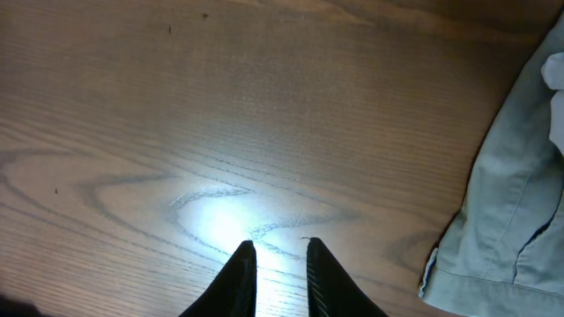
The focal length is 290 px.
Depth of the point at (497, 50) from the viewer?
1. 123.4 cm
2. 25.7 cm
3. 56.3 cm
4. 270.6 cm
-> 2
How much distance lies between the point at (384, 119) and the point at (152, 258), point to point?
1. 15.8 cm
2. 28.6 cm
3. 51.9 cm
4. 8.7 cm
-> 2
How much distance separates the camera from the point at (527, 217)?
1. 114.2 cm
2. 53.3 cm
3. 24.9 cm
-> 3
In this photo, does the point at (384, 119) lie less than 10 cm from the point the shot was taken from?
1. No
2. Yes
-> 1
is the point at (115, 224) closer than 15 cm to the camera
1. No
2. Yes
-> 1
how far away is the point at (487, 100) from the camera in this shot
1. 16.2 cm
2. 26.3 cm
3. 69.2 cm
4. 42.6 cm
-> 2
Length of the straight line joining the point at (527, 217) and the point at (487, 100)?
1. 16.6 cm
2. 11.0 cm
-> 2
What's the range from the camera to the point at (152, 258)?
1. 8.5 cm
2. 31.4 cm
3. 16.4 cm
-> 2
